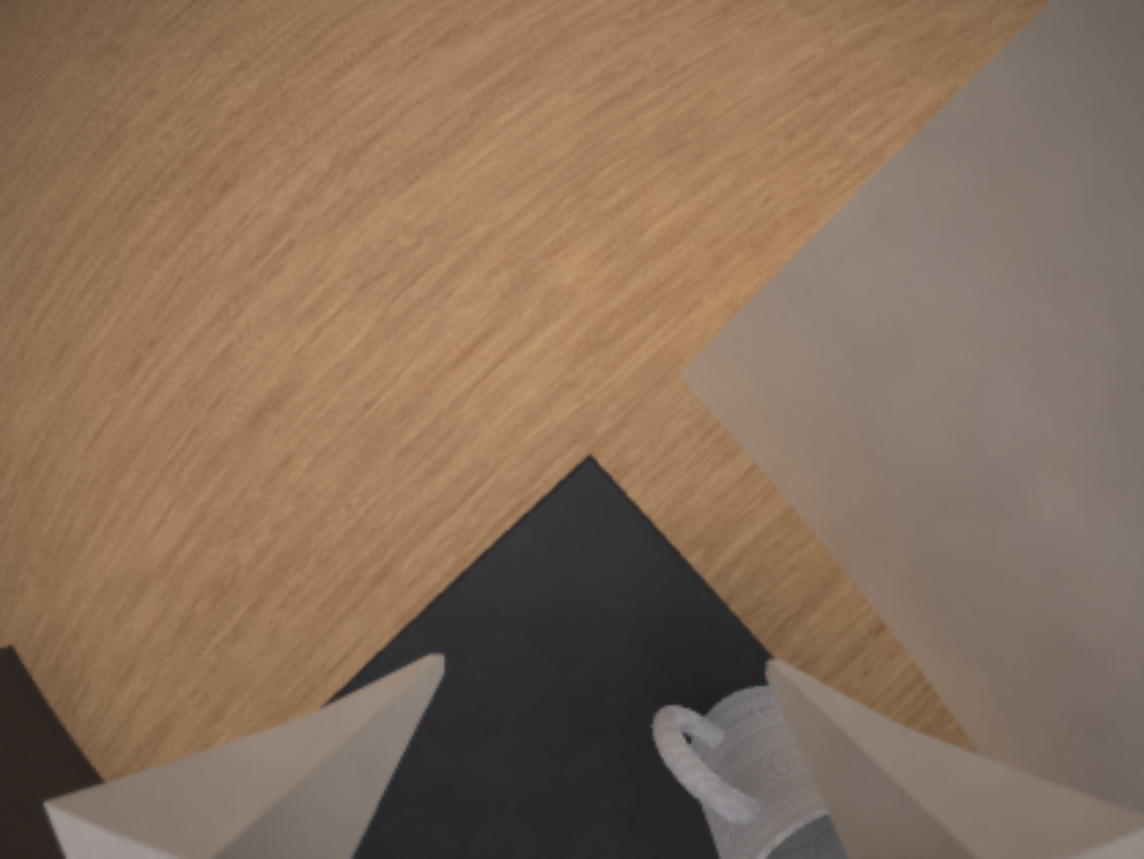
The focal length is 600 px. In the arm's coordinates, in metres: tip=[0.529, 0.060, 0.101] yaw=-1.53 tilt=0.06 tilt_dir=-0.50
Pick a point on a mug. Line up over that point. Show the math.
Mug: at (772, 769)
Spot straight below the gripper: (597, 577)
Error right in the picture ≈ 0.062 m
Error up in the picture ≈ -0.056 m
Picture right, in the arm's axes = (cos(yaw), sin(yaw)) = (cos(-1.53), sin(-1.53)) = (0.041, -0.999)
Picture up, in the arm's axes = (-sin(yaw), cos(yaw)) = (0.999, 0.041)
Move = error right · picture right + error up · picture up = 0.062 · (0.041, -0.999) + (-0.056) · (0.999, 0.041) = (-0.053, -0.064) m
New position = tip + move = (0.529, 0.060) + (-0.053, -0.064) = (0.476, -0.004) m
Length of the move = √((-0.053)² + (-0.064)²) = 0.083 m
Lined up before moving (within 0.02 m)? 0.083 ≥ 0.02, so no
